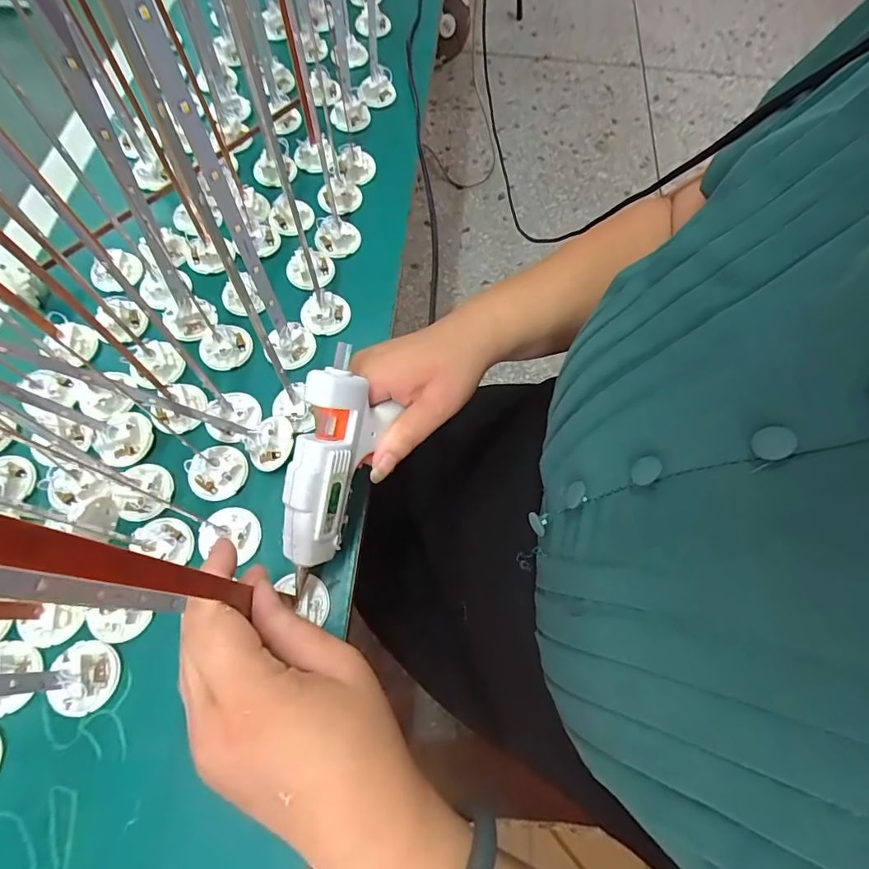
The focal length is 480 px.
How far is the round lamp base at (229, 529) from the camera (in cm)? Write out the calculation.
Endpoints: (198, 537), (261, 537)
Actual span ≈ 4.1 cm
Span in pixels = 261 − 198 = 63 px
Distance = focal length × actual span / span in pixels = 480 × 4.1 / 63 = 31.2 cm
